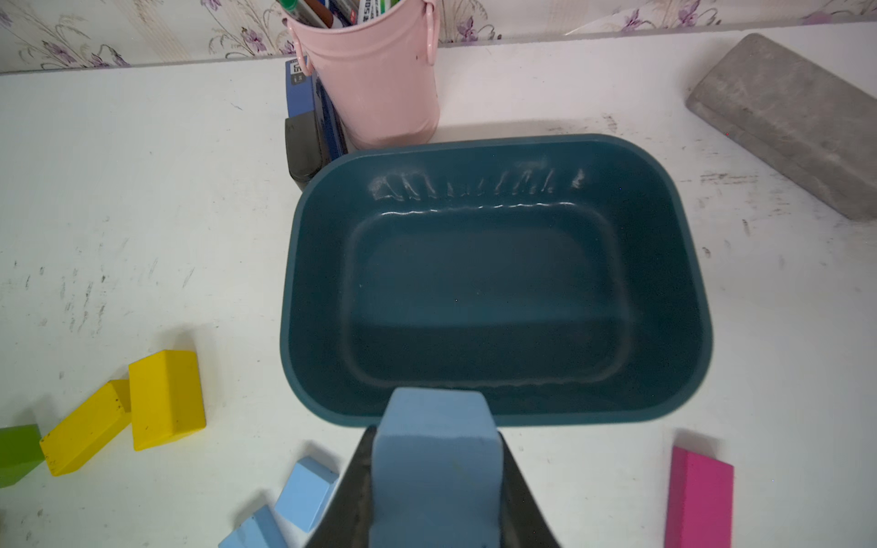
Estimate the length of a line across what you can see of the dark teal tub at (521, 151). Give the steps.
Actual size ≈ 24.7 cm
Edge pixels: (283, 290), (701, 275)
Size in pixels = √((701 − 283)² + (290 − 275)²) = 418 px
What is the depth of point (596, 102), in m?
0.29
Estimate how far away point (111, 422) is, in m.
0.23
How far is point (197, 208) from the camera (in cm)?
28.4
